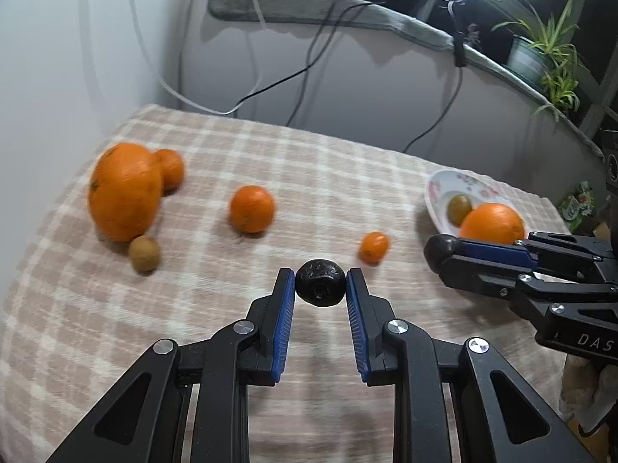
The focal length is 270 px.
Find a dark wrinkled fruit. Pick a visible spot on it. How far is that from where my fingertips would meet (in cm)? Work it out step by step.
Where the fingertips would meet: at (320, 277), depth ≈ 13.1 cm
Dark wrinkled fruit: at (319, 286), depth ≈ 12.1 cm
Ahead = object depth - fingertip depth = 12.1 - 13.1 = -1.0 cm
Right of the fingertips ≈ 0.0 cm
Down from the fingertips ≈ 0.2 cm
Total distance = √(ahead² + right² + down²) = √((-1.0)² + 0.0² + 0.2²) = 1.0 cm
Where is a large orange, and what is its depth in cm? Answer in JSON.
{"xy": [126, 186], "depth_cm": 14.1}
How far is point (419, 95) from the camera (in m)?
0.469
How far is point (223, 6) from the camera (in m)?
0.327
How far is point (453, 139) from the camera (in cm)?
53.8
